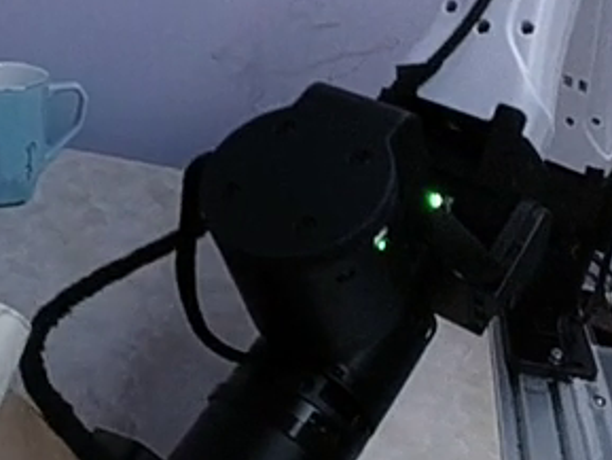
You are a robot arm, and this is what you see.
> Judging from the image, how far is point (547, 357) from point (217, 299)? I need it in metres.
0.242 metres
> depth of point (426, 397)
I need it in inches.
18.6 inches
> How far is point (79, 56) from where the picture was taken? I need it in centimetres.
78.4 centimetres
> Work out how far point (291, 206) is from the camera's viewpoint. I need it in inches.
8.1 inches
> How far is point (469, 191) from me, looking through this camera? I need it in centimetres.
29.0 centimetres
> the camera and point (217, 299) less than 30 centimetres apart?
No
